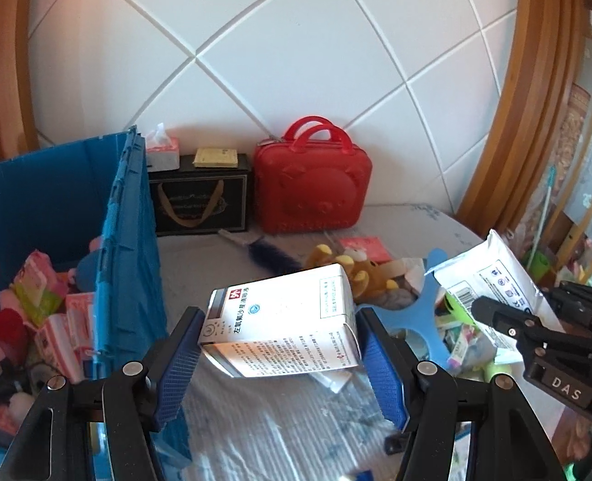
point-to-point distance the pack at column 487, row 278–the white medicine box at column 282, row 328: 0.14 meters
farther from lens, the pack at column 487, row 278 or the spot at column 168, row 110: The spot at column 168, row 110
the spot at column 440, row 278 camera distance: 0.18 meters
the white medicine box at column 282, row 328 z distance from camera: 0.10 meters
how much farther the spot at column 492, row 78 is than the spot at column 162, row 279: 0.19 meters
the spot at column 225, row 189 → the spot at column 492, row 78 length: 1.07 meters
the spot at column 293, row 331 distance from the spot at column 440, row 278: 0.14 meters
